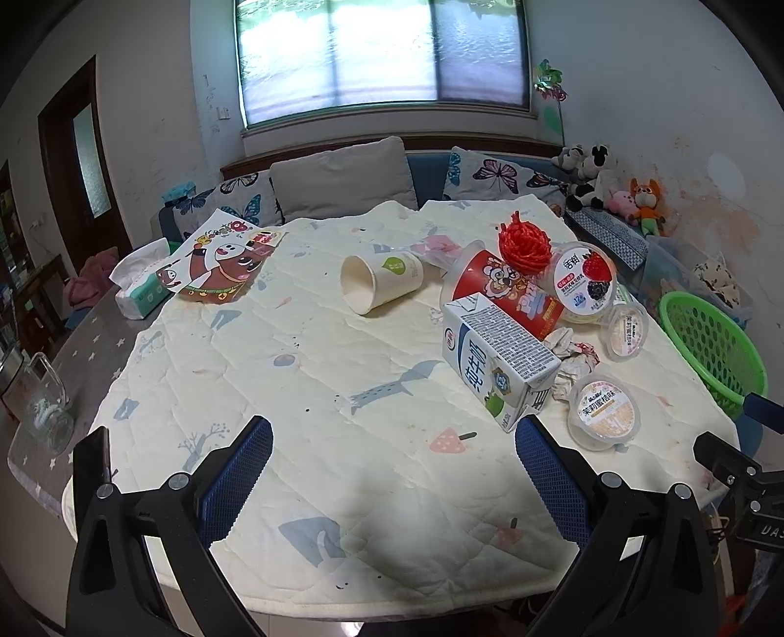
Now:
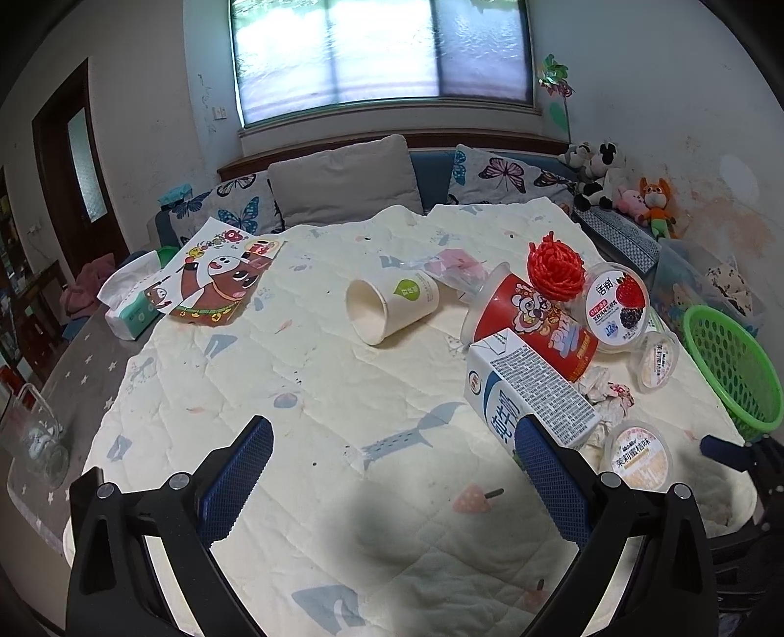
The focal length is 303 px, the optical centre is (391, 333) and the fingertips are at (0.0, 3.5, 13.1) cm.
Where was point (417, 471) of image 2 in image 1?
[398, 415]
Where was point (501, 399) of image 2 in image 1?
[471, 349]
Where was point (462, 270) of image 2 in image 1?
[445, 252]
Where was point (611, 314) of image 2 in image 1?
[578, 286]
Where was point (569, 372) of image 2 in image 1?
[536, 332]
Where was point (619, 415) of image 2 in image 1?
[584, 370]
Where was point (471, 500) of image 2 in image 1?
[446, 441]
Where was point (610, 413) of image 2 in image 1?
[574, 366]
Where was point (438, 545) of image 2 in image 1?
[415, 480]
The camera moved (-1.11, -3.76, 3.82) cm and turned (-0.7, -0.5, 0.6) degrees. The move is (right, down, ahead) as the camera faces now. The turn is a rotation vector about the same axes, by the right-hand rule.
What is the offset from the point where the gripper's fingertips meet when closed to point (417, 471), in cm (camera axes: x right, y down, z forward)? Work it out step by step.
Same point in image 1: (398, 415)
Lens distortion: too large to triangulate
Depth ~ 21.1 cm
Right of the camera ~ 2.0 cm
Down from the camera ~ 10.4 cm
Offset = (right, down, depth) - fingertips = (2.0, 10.4, 21.1) - (0.0, 3.5, 13.1) = (2.0, 6.9, 8.0) cm
If I closed now, would that point be between the fingertips? no
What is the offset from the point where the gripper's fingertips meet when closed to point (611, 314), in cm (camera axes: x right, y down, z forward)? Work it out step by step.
Same point in image 1: (578, 286)
Lens distortion: too large to triangulate
Depth ~ 23.7 cm
Right of the camera ~ 21.4 cm
Down from the camera ~ -1.8 cm
Offset = (right, down, depth) - fingertips = (21.4, -1.8, 23.7) - (0.0, 3.5, 13.1) = (21.4, -5.3, 10.6) cm
If I closed now, would that point be between the fingertips? no
